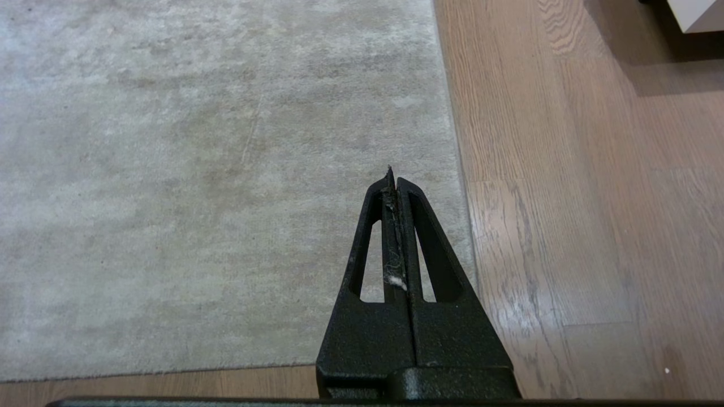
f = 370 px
Relative to the camera, the spot at pixel 167,172 sits at a depth of 808mm.
Of the spot at pixel 145,191 and the spot at pixel 655,294, nearest the camera position is the spot at pixel 655,294.
The spot at pixel 574,330 sits 666mm from the camera.
Of the spot at pixel 153,231 and the spot at pixel 656,46, the one sitting further away is the spot at pixel 656,46.
The spot at pixel 113,275 has a depth from the camera of 738mm.
The distance of the spot at pixel 656,46 from the spot at pixel 655,294 is about 617mm.
